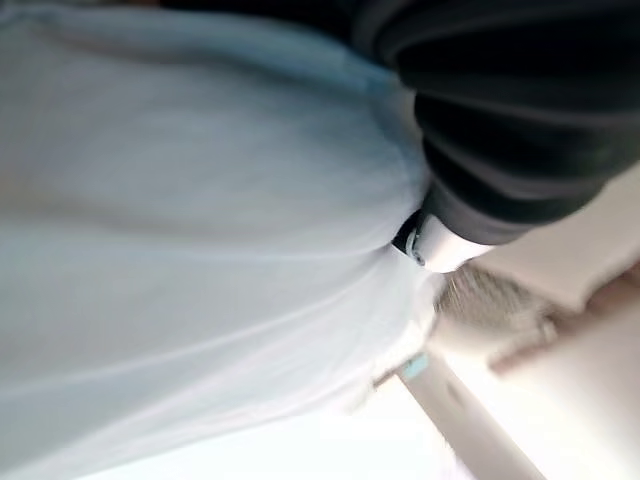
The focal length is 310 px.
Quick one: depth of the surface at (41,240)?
10.8 centimetres

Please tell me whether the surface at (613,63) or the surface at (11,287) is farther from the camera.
the surface at (11,287)

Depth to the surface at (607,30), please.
6.8 centimetres

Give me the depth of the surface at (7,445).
12.9 centimetres

